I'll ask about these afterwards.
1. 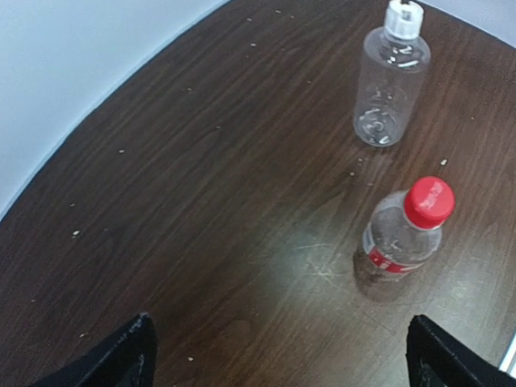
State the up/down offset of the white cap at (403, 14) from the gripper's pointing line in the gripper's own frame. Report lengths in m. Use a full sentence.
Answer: In tool coordinates, the vertical delta from the gripper's pointing axis to the white cap at (403, 14) is 0.122 meters up.
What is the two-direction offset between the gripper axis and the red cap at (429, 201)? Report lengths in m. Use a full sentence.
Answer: For the TCP to aim directly at the red cap at (429, 201), the required in-plane correction is 0.090 meters right and 0.003 meters up.
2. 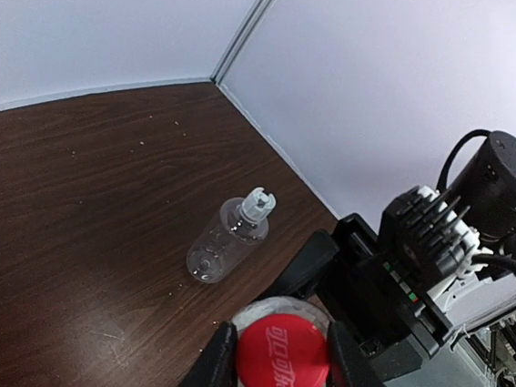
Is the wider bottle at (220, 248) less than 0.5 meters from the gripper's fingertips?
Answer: Yes.
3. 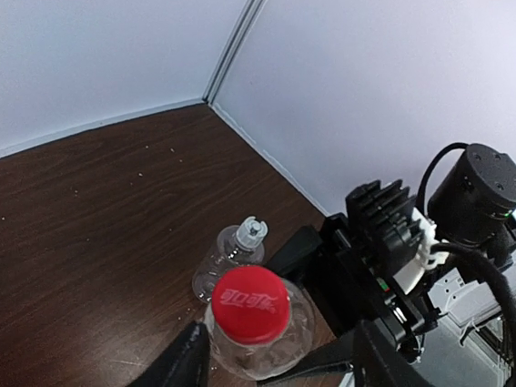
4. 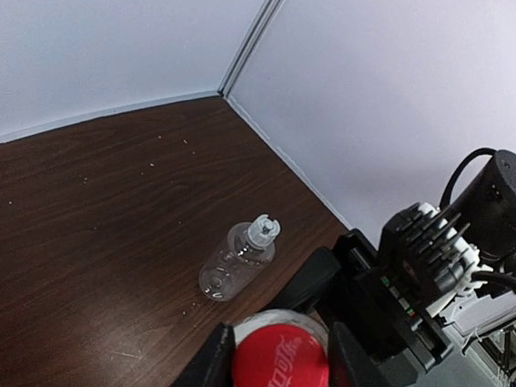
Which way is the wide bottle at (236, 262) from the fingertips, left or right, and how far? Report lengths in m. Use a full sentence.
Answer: For the fingers to line up with the wide bottle at (236, 262), the hand should shift 0.057 meters left.
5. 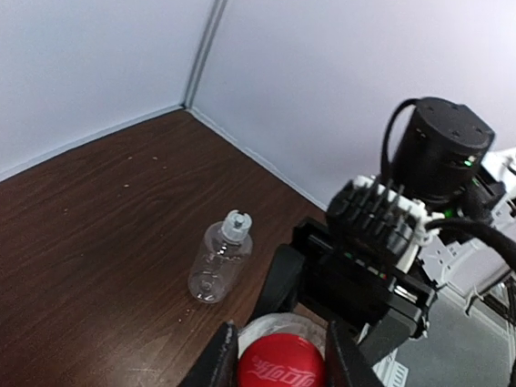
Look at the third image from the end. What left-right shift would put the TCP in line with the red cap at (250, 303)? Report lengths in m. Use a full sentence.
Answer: With respect to the gripper tips, the lateral displacement of the red cap at (250, 303) is 0.011 meters left.
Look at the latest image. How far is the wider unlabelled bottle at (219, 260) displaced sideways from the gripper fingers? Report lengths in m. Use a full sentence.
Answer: The lateral shift required before the jaws line up with the wider unlabelled bottle at (219, 260) is 0.081 meters left.
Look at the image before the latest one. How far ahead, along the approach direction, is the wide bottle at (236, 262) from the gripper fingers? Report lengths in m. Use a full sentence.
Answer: Looking down the gripper's axis, the fingertips are behind the wide bottle at (236, 262) by 0.236 meters.
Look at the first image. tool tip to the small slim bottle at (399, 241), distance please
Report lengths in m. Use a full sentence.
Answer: The small slim bottle at (399, 241) sits 0.141 meters from the gripper's fingertips.
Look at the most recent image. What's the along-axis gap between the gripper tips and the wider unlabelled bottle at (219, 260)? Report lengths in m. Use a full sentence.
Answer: Depth-wise, along the approach, the wider unlabelled bottle at (219, 260) lies in front of the fingers by 0.244 meters.
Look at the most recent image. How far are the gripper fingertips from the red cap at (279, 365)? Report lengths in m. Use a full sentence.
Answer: The red cap at (279, 365) sits 0.013 meters from the gripper's fingertips.
